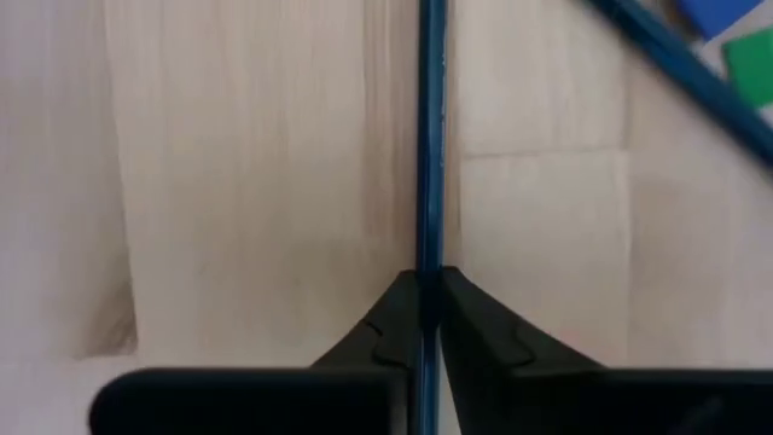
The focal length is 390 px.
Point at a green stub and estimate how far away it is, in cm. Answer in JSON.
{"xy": [747, 50], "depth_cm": 6.8}
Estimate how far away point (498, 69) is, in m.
0.07
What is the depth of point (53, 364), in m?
0.08
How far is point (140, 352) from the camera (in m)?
0.08
